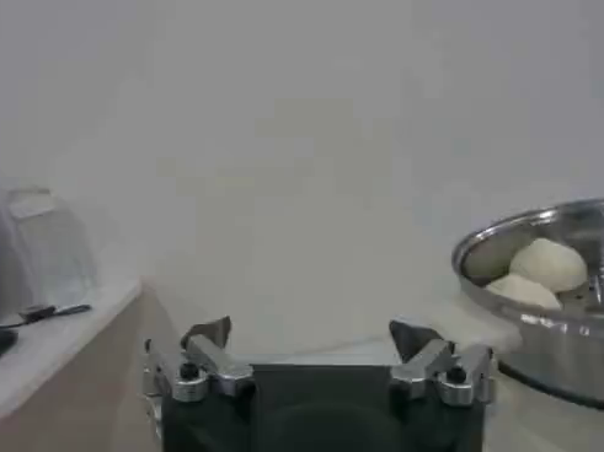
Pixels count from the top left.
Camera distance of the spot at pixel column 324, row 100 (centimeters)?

Approx. 66.0 cm.

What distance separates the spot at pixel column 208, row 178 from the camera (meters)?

Approx. 0.692 m.

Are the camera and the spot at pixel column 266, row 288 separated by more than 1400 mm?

No.

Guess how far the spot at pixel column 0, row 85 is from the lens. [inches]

Approx. 26.5 in.

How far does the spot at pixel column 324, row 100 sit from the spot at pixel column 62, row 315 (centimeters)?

Approx. 53.3 cm.

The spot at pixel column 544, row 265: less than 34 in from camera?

Yes.

